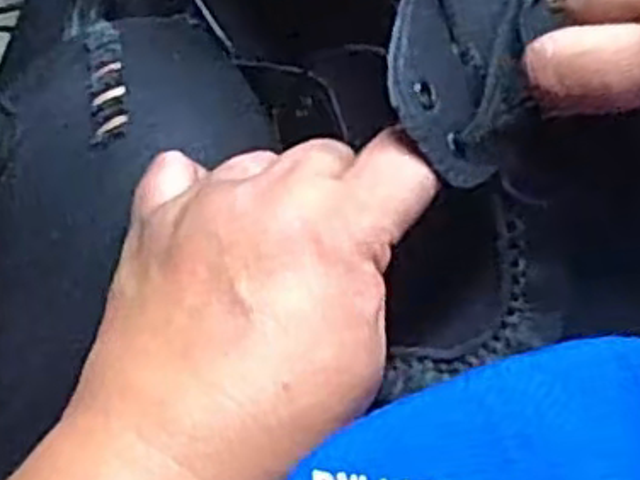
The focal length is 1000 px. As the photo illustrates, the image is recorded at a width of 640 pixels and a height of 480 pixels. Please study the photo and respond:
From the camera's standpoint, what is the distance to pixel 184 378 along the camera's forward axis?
0.256 m

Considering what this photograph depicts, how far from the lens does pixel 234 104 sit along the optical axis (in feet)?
1.182

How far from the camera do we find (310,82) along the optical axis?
1.144 feet

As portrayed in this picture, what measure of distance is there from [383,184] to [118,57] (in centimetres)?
12.3

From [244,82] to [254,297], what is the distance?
130 mm

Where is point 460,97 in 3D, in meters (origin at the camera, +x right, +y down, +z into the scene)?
(0.039, -0.041, 0.305)

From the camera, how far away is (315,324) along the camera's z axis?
262 mm

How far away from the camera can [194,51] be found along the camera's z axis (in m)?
0.366

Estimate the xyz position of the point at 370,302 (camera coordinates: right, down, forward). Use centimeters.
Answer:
(1.2, 1.7, 27.3)

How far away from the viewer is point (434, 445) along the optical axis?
0.209m

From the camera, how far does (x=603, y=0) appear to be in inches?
11.18

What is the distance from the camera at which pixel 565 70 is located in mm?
284

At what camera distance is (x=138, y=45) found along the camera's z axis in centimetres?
35.8

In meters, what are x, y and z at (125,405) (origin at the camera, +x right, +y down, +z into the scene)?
(-0.051, 0.043, 0.254)
